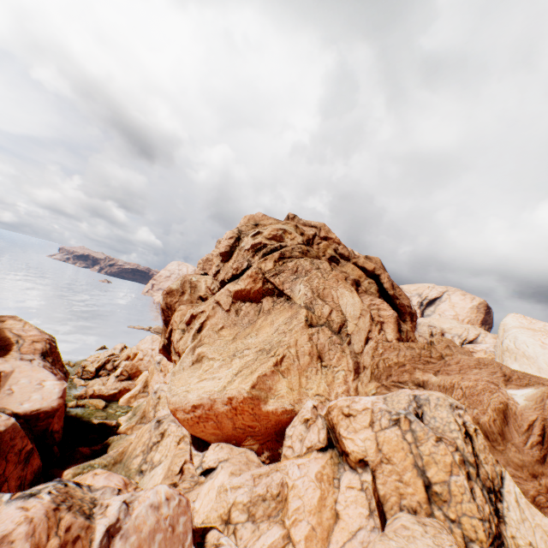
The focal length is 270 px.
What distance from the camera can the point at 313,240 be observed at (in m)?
37.8

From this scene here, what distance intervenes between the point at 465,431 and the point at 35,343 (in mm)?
40655

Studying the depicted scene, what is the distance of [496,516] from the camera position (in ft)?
53.0

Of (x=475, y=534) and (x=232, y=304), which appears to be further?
(x=232, y=304)

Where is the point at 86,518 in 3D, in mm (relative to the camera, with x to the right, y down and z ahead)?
(-7644, 9988, 11195)

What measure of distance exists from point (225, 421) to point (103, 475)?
10344 mm

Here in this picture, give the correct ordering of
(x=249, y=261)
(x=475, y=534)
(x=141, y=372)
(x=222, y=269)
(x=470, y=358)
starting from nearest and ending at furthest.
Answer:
(x=475, y=534) → (x=470, y=358) → (x=249, y=261) → (x=222, y=269) → (x=141, y=372)

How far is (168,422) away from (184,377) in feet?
16.7

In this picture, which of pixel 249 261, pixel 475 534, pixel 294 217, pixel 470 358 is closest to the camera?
pixel 475 534

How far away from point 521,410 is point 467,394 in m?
3.00

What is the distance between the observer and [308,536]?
14.7 meters

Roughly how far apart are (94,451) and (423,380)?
3366 centimetres

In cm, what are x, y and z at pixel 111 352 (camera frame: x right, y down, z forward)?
(-3592, 1734, 6066)

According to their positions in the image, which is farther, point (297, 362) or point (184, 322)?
point (184, 322)

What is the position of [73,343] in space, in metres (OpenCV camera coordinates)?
(-51.75, 17.99, 70.62)

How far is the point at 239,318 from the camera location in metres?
29.2

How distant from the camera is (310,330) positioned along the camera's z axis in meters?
26.8

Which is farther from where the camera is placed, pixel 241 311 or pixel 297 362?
pixel 241 311

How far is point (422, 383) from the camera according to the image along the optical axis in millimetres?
23188

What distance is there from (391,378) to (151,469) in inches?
890

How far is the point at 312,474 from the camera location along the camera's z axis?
1764 cm

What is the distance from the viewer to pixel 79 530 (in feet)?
34.9

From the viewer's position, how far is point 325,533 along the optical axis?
49.4 feet
